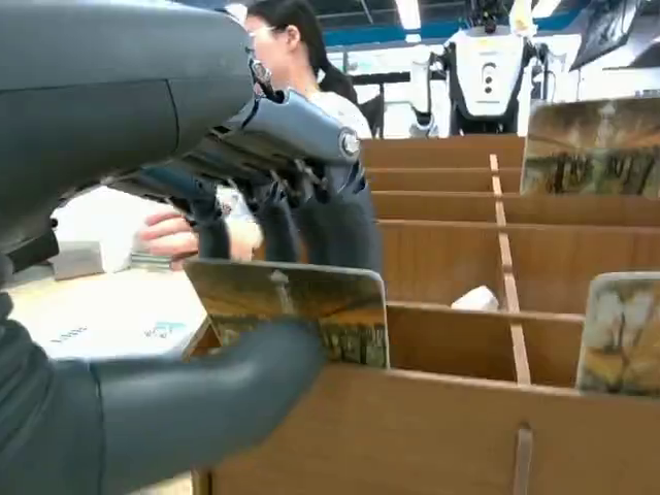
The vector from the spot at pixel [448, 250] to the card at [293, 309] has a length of 0.086 m.
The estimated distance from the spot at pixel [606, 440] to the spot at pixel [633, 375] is 0.018 m.
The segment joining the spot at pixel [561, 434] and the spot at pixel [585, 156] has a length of 0.113 m.
